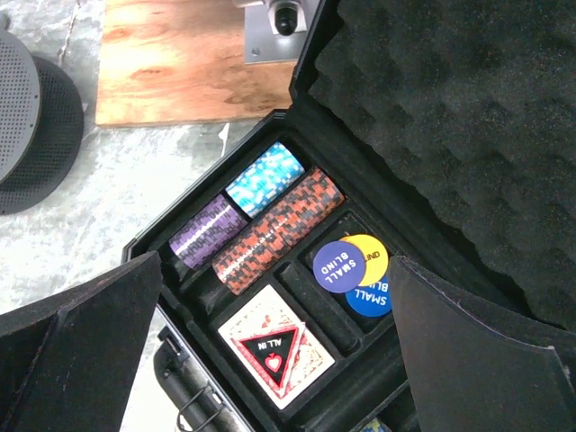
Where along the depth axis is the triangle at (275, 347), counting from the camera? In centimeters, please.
34.8 centimeters
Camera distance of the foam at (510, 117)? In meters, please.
0.242 meters
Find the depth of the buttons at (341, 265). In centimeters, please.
35.9 centimeters
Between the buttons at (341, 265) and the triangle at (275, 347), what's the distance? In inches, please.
3.7 inches
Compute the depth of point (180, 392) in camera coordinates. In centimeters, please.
36.6 centimeters
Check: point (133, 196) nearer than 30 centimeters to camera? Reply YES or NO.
NO
